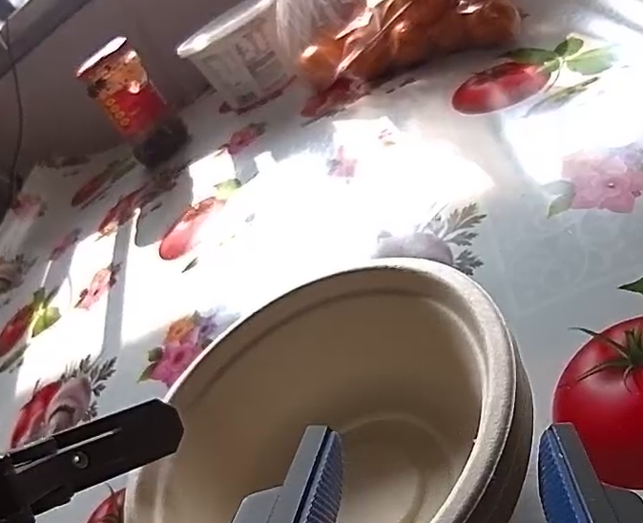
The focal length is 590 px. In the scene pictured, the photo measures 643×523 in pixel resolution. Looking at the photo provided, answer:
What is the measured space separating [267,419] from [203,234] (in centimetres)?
24.0

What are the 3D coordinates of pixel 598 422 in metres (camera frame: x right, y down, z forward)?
(0.090, 0.053, 0.173)

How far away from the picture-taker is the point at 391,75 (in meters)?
0.47

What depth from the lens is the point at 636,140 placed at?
0.26 metres

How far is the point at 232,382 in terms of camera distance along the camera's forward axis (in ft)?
0.71

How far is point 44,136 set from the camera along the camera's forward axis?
83.6cm

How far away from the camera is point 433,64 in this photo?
17.49 inches

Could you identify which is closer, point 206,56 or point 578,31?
point 578,31

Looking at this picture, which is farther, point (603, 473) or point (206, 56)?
point (206, 56)

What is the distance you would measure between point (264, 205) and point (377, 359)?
9.00 inches

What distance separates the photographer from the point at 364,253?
30.8 centimetres

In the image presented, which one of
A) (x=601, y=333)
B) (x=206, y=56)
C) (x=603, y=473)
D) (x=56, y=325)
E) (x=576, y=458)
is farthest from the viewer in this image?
(x=206, y=56)

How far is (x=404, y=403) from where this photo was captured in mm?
195

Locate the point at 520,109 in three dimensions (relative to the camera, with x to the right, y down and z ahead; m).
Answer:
(0.118, -0.094, 0.334)

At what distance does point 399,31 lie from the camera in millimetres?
442

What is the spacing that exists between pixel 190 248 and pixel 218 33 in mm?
236

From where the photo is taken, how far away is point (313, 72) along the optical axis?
0.50 metres

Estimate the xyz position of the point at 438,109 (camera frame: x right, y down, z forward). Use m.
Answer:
(0.077, -0.104, 0.384)

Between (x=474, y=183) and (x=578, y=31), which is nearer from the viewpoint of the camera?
(x=474, y=183)

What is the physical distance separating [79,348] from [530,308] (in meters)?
0.33

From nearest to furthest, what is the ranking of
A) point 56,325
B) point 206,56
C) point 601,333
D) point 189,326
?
point 601,333
point 189,326
point 56,325
point 206,56

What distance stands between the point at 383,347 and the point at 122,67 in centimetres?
49.3

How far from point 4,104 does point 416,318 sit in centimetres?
86.4
